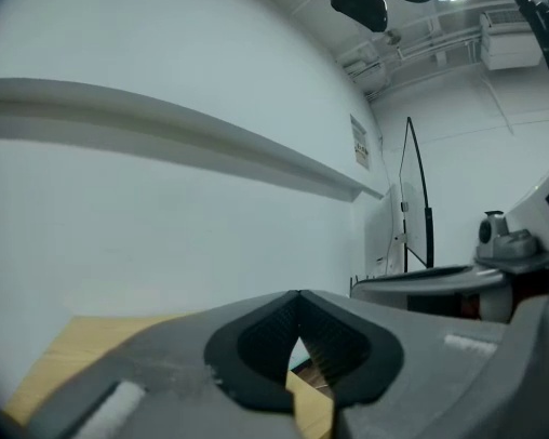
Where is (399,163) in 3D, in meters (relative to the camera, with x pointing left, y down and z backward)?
(-1.524, -0.669, -1.594)

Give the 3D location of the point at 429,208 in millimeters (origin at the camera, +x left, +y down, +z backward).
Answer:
(-758, -42, -599)

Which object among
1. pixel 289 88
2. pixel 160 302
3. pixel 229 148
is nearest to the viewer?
pixel 160 302

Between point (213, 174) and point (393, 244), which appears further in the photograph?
point (393, 244)

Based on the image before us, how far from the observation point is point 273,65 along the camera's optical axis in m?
0.73

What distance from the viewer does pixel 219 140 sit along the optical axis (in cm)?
69.8

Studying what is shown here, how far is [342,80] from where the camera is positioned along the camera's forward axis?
132.1cm

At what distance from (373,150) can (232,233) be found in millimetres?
1778

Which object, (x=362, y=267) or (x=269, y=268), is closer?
(x=269, y=268)

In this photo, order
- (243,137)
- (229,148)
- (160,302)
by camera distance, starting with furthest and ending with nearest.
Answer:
(229,148), (243,137), (160,302)

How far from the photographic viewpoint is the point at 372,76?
4.605 ft

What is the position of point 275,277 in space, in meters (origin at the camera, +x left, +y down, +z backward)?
(0.000, 0.307, -0.848)

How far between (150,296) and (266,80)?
3.625 feet

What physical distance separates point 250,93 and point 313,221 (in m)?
0.83

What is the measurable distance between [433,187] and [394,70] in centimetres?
162.1

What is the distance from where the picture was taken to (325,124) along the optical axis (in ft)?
3.26

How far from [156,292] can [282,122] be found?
92.4cm

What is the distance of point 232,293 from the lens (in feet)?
2.31

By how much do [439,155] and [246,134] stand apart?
2.05m

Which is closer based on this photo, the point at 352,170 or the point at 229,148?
the point at 229,148

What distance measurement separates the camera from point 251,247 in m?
0.78

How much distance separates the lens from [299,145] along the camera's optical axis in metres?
0.81

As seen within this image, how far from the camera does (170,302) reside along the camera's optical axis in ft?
1.79
